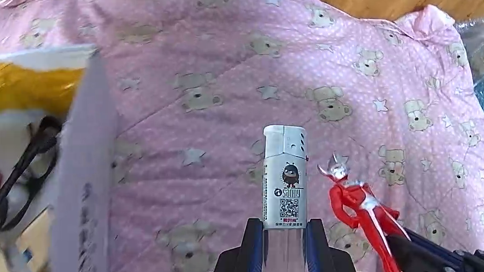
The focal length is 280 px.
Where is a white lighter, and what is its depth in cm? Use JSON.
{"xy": [284, 159], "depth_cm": 13.0}
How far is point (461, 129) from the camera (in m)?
0.471
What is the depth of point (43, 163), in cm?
22.4
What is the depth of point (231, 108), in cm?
33.2
